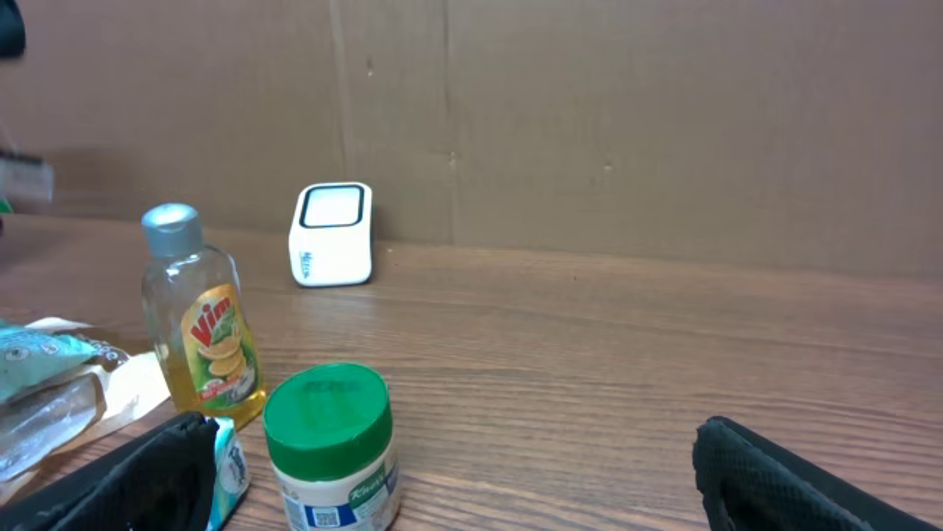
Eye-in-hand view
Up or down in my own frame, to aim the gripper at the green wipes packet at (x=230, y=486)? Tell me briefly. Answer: Go down.
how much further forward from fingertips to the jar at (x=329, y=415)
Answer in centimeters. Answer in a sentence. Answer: Measured along the approach axis, the fingertips are short of the jar at (x=329, y=415) by 11.9 cm.
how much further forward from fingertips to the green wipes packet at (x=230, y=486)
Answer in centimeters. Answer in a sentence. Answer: Measured along the approach axis, the fingertips are short of the green wipes packet at (x=230, y=486) by 12.8 cm.
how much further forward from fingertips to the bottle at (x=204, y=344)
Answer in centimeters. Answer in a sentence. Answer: Measured along the approach axis, the fingertips are short of the bottle at (x=204, y=344) by 18.8 cm.
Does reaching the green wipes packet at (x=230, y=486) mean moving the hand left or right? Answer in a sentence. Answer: To bring the tool in line with the green wipes packet at (x=230, y=486), nudge it left.
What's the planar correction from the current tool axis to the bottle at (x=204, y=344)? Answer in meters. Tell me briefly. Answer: Shift 0.174 m left and 0.106 m down.
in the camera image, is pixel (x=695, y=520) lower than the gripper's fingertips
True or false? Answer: True.
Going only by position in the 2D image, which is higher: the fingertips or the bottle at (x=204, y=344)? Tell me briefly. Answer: The bottle at (x=204, y=344) is higher in the 2D image.
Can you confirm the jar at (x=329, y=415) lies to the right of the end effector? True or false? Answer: False
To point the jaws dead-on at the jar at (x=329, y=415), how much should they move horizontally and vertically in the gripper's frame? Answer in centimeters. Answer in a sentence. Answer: It's 7.2 cm left and 10.2 cm down in the gripper's frame.
